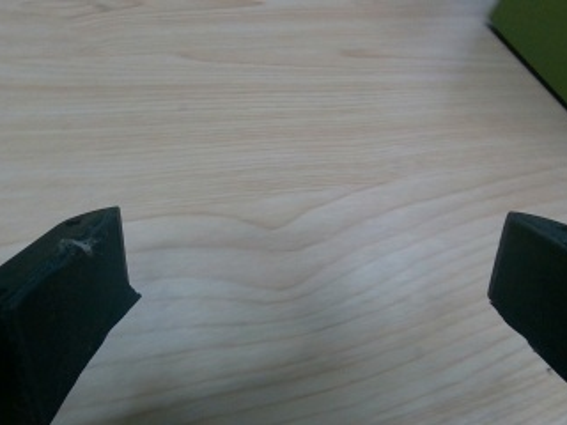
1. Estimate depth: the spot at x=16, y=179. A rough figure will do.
around 146mm
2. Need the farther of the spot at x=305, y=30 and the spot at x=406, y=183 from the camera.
the spot at x=305, y=30
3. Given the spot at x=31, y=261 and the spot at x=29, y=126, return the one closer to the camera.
the spot at x=31, y=261
